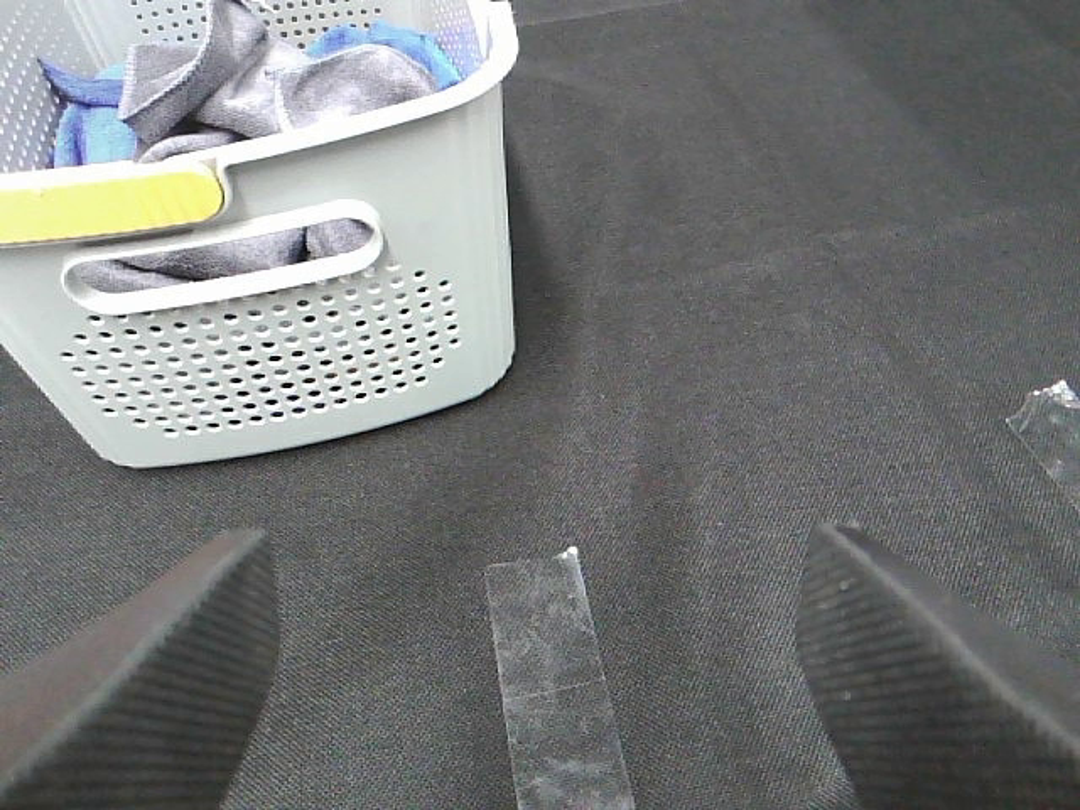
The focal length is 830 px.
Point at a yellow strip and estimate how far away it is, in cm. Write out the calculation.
Pixel: (110, 206)
Edges: (110, 165), (117, 237)
Apparent size = √((117 - 110)² + (237 - 165)²) = 72 px
Physical size ≈ 2.5 cm
Depth = focal length × physical size / apparent size = 830 × 2.5 / 72 = 28.8 cm
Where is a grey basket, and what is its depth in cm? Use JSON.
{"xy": [289, 361], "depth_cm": 38.2}
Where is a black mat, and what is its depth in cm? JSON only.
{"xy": [760, 253], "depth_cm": 52.3}
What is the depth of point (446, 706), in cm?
35.2
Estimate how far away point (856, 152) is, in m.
0.585
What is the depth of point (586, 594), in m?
0.381
